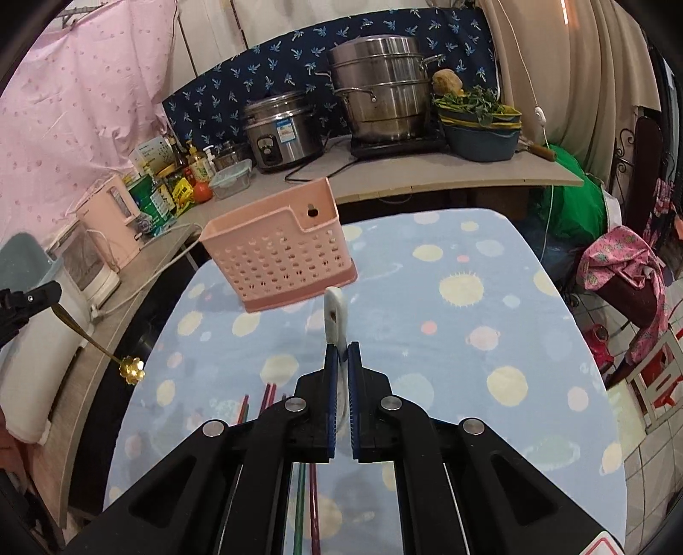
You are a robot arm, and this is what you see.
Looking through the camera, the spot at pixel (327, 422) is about 7.3 cm away.
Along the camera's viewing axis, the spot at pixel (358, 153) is 68.3 cm out.
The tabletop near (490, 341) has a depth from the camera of 26.2 cm.
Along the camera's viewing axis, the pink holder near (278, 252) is 33.6 cm out.
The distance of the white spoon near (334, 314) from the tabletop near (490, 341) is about 23.5 cm.
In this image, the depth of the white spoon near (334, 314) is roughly 11.0 cm.
